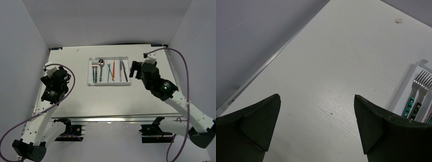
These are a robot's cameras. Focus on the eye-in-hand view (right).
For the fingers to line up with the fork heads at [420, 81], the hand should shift 32.0cm to the right.
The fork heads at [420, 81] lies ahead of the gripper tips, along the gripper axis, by 18.9cm.
